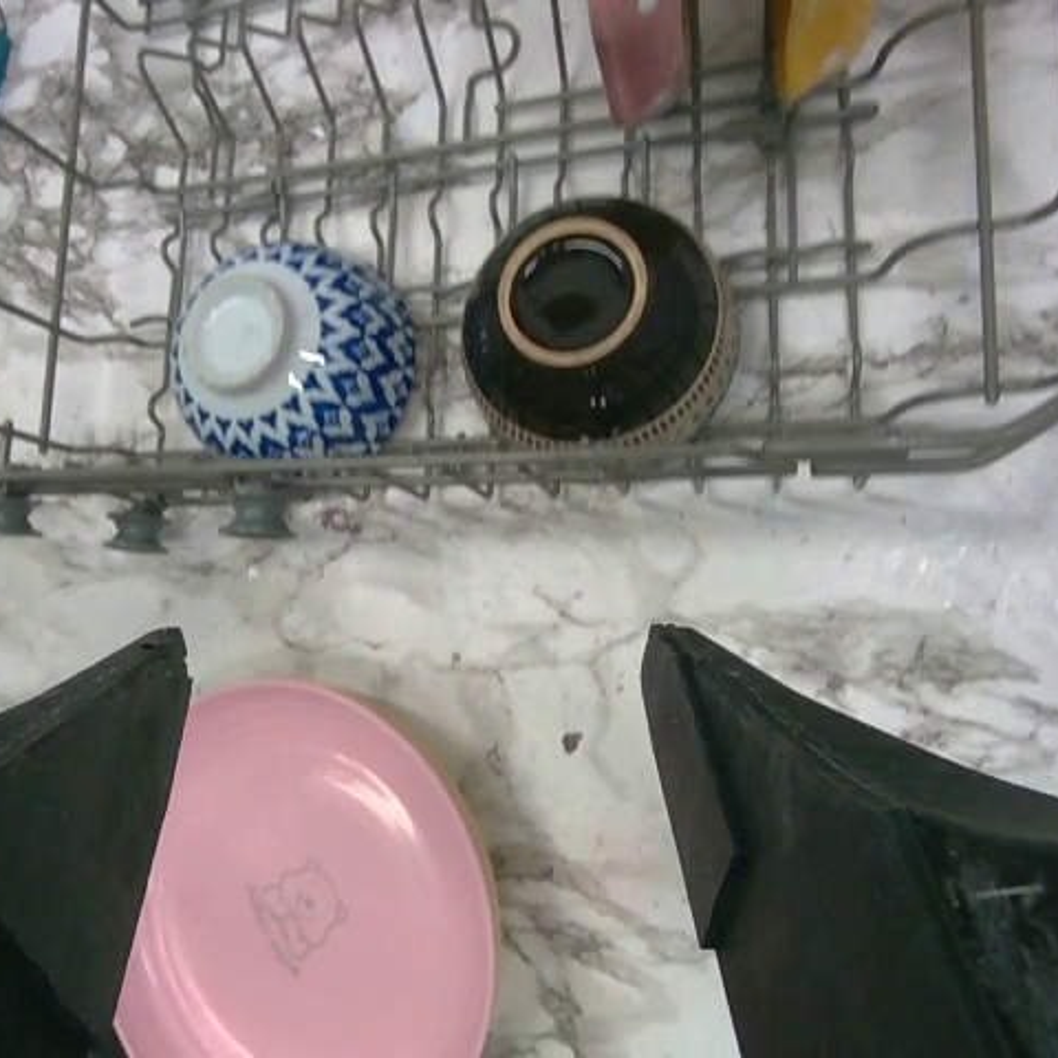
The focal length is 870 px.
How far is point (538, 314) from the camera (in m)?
0.307
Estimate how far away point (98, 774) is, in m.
0.112
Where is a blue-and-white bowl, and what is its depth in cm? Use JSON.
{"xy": [294, 340], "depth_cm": 35.2}
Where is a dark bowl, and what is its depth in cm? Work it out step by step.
Position in the image: (602, 309)
Edge pixels: (463, 325), (734, 318)
Size in the image = sqrt((734 - 463)^2 + (325 - 318)^2) = 271 px
Physical size: about 10.1 cm
Distance from the camera = focal length * physical size / size in the image = 870 * 10.1 / 271 = 32.4 cm
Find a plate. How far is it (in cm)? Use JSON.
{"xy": [318, 920], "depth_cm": 37.3}
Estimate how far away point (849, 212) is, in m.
0.340
